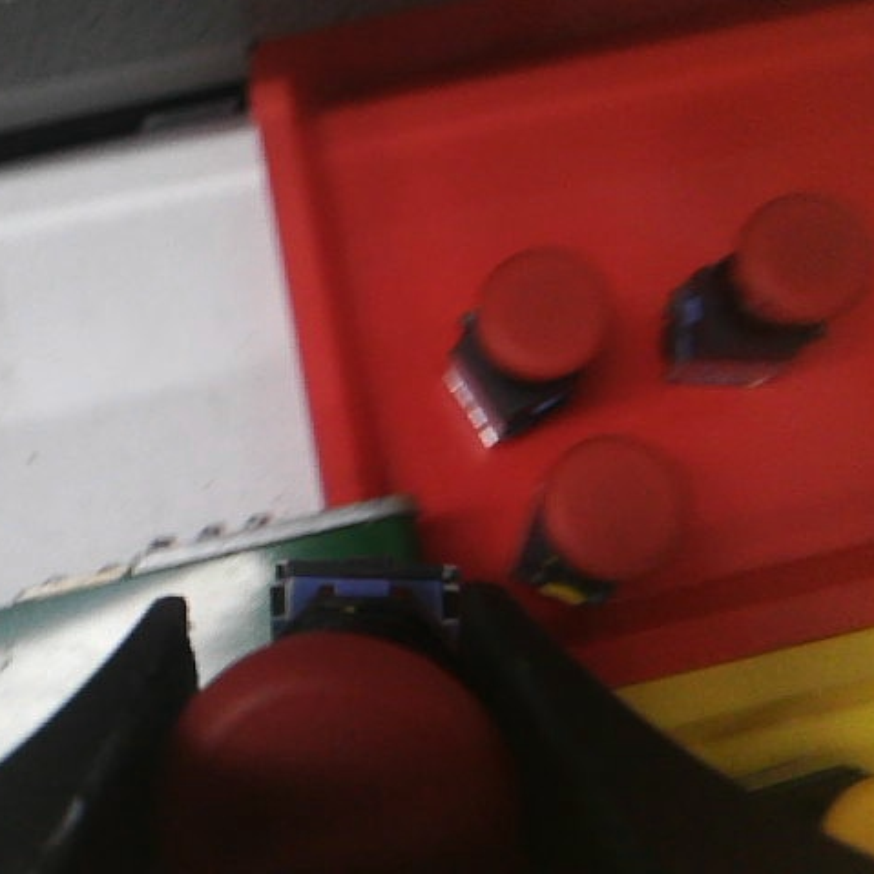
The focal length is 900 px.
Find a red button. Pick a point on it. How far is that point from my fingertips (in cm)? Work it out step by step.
Where the fingertips would meet: pixel (342, 661), depth ≈ 11.7 cm
Red button: pixel (334, 754), depth ≈ 8.2 cm
Ahead = object depth − fingertip depth = 8.2 − 11.7 = -3.5 cm
Right of the fingertips ≈ -0.2 cm
Down from the fingertips ≈ -0.1 cm
Distance = √(ahead² + right² + down²) = √((-3.5)² + (-0.2)² + (-0.1)²) = 3.5 cm
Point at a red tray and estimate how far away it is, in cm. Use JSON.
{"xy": [343, 163], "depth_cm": 35.3}
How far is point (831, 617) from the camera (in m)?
0.272
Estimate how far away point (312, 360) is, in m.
0.302
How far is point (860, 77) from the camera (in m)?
0.353
